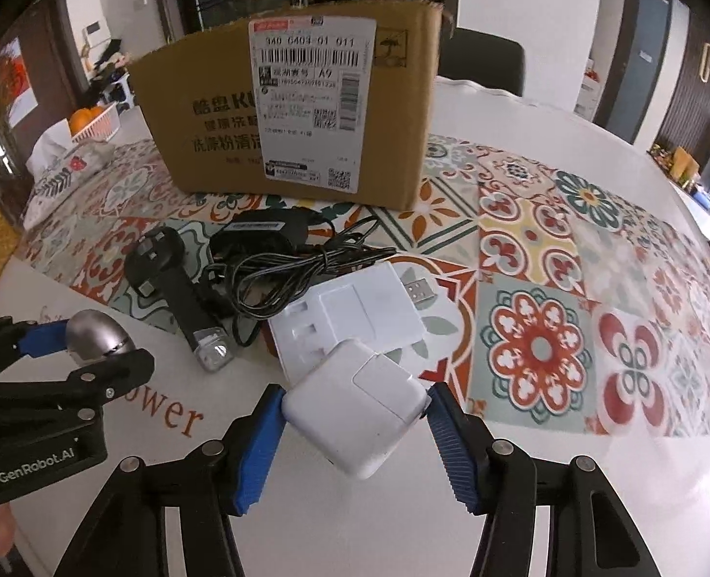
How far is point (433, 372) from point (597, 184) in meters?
0.336

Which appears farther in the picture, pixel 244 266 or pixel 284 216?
pixel 284 216

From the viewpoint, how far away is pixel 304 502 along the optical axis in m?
0.117

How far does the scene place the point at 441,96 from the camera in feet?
1.282

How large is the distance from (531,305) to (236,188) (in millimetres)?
247

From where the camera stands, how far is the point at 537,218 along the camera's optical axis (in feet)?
0.728

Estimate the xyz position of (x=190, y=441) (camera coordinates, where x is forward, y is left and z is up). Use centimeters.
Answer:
(13.3, 9.3, -8.3)

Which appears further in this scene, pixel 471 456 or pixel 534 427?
pixel 534 427

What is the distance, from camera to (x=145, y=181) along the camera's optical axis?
297 mm

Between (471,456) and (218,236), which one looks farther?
(218,236)

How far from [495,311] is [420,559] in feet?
0.487

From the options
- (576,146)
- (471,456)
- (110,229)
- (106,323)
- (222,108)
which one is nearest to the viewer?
(471,456)

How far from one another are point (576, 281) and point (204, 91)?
0.996 ft

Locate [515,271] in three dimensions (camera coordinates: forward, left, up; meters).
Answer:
(0.189, -0.113, 0.013)

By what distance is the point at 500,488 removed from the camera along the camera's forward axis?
53 mm

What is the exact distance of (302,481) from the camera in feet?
0.404

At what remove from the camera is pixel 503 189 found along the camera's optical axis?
24.4 centimetres

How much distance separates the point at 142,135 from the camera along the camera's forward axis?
1.360 ft

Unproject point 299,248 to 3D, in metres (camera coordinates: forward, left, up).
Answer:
(0.170, 0.032, 0.023)

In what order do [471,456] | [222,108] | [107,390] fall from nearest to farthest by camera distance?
[471,456], [107,390], [222,108]

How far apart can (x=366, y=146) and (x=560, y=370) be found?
0.607ft

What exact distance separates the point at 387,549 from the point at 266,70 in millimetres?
270

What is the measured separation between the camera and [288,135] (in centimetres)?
18.2
